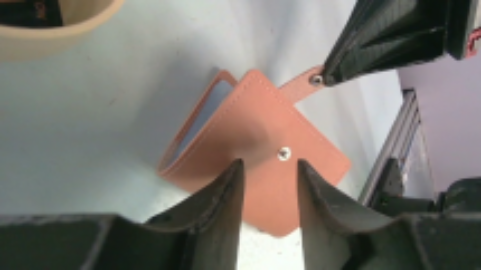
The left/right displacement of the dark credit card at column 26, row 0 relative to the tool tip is 84 mm left.
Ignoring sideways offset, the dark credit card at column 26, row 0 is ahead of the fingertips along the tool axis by 14 mm.
